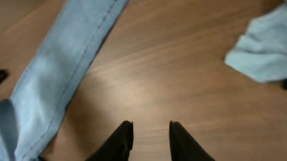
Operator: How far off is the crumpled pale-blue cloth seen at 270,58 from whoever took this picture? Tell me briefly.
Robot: The depth is 22.0 cm.
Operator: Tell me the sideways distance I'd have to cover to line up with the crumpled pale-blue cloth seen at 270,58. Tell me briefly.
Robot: 15.6 cm right to line up with the crumpled pale-blue cloth seen at 270,58.
